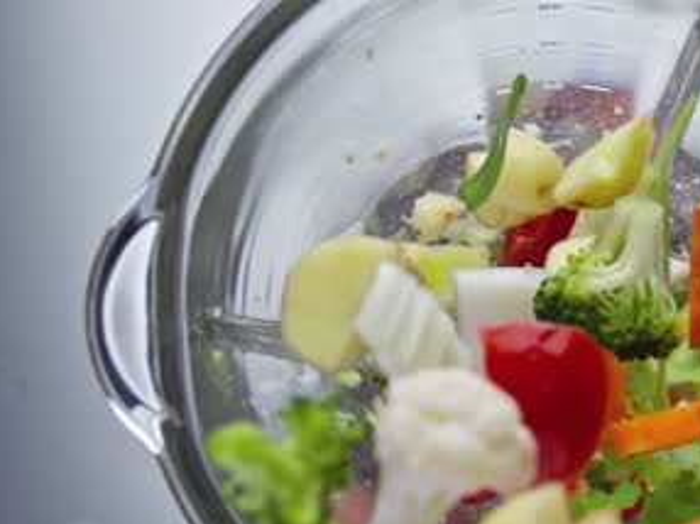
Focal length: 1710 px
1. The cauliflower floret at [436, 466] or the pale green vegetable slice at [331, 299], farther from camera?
the pale green vegetable slice
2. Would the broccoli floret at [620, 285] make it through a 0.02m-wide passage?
no
